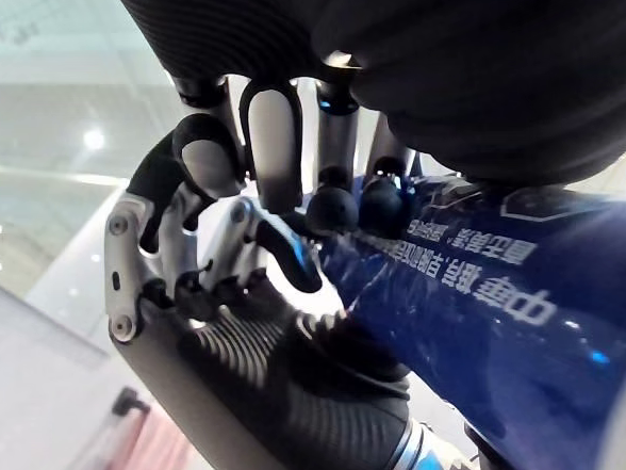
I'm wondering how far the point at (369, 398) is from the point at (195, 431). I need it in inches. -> 2.7
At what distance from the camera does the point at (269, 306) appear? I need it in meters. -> 0.156
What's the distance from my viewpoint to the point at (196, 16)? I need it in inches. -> 2.8
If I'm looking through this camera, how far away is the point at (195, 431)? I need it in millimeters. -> 119
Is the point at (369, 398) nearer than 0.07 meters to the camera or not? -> Nope
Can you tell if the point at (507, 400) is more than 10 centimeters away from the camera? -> Nope
